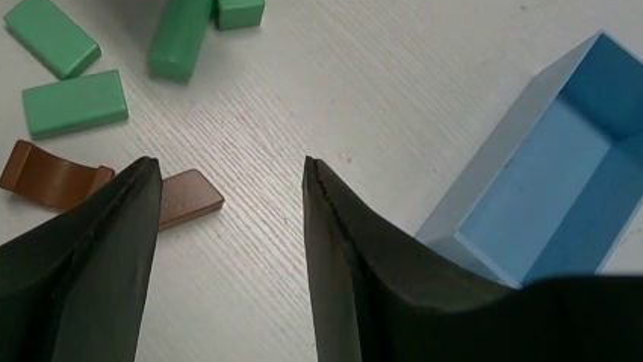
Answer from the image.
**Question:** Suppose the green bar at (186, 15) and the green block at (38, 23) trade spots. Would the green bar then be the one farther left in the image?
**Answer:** yes

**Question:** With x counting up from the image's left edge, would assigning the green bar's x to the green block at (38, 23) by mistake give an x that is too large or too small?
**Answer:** too large

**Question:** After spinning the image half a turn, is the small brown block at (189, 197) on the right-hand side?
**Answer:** yes

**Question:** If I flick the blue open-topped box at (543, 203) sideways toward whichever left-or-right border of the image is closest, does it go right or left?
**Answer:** right

